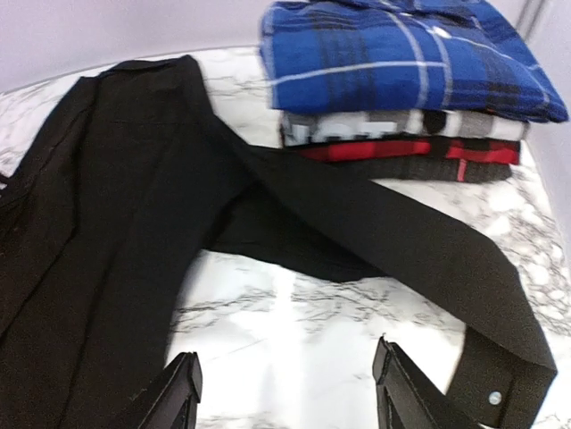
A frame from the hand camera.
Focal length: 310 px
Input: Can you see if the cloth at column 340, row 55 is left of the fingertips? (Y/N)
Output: N
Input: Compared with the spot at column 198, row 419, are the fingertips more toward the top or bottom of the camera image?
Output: top
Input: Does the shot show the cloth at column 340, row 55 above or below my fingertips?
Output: above
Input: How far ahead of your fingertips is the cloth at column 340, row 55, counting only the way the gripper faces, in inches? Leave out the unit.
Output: 6.0
